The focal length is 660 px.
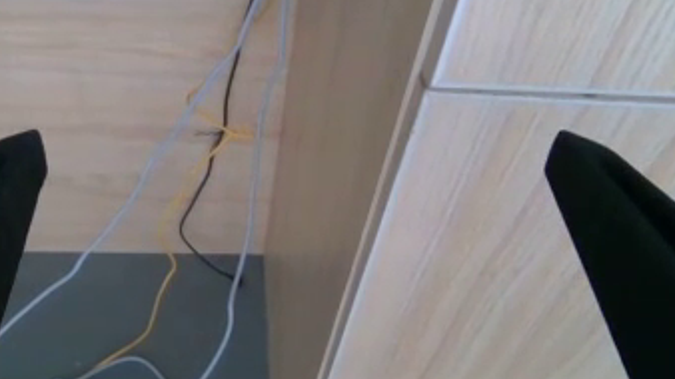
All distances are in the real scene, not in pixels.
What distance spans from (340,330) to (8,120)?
68.5cm

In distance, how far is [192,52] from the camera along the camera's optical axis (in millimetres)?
916

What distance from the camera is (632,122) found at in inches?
17.89

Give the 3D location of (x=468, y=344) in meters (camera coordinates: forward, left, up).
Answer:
(0.618, -0.115, -0.141)

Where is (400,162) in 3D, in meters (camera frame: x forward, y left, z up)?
(0.448, -0.040, 0.016)

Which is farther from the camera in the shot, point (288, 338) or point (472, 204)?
point (288, 338)

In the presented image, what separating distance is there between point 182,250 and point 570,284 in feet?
2.740

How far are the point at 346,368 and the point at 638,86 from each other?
352 millimetres

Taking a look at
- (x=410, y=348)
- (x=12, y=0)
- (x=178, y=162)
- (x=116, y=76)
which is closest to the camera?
(x=410, y=348)

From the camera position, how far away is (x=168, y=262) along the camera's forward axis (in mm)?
1224

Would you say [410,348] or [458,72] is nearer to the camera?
[458,72]

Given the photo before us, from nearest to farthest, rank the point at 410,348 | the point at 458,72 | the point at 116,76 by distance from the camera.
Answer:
the point at 458,72 → the point at 410,348 → the point at 116,76

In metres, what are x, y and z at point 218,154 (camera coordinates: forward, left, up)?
(1.063, 0.195, 0.053)

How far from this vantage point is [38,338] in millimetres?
1098

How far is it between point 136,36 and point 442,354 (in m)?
0.582

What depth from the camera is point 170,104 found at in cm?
98.1

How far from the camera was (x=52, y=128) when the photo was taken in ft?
3.270

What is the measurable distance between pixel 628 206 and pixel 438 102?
30.6 centimetres

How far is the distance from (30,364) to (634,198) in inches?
45.30

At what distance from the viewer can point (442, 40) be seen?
386 millimetres

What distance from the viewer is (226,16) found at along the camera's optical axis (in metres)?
0.877

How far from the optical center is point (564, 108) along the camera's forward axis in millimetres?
439

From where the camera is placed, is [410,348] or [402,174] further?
[410,348]
